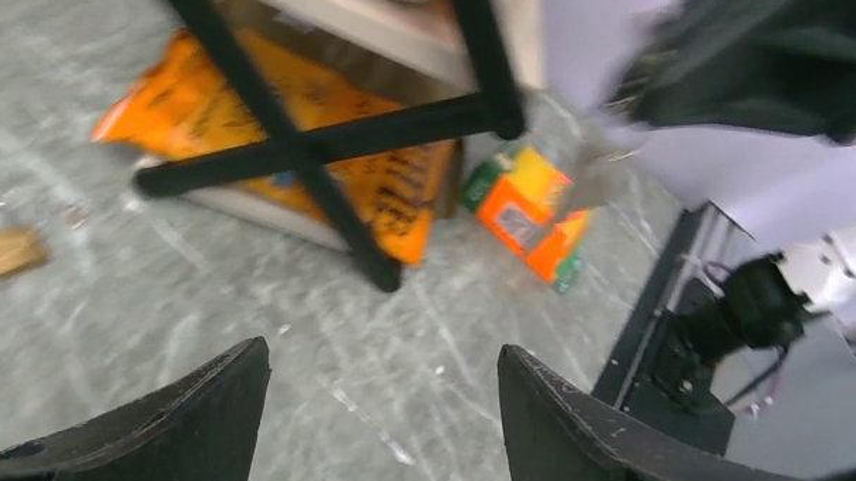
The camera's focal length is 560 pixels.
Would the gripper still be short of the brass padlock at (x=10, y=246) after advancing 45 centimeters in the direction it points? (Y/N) N
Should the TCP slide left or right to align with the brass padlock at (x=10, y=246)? left
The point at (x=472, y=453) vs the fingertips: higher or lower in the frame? lower
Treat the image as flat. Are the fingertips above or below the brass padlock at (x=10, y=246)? below
